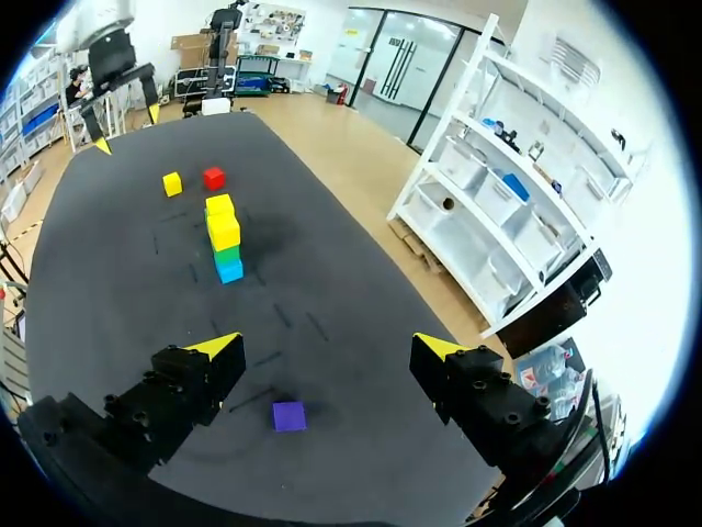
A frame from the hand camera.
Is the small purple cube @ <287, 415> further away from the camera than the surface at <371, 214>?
No

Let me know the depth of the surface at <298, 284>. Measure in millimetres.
It's about 316 millimetres away.

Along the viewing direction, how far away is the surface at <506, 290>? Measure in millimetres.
It's 1121 millimetres away.

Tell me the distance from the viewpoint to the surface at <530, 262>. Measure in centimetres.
About 96.9 centimetres.

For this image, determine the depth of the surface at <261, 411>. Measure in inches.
7.8 inches from the camera.

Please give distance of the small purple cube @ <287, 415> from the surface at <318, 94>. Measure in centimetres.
About 456.8 centimetres apart.

